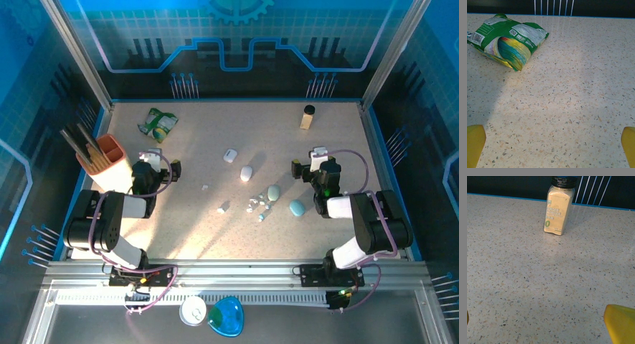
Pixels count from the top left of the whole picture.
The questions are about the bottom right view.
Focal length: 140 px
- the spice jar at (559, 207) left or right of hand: right
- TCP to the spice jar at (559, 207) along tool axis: 19.1 cm
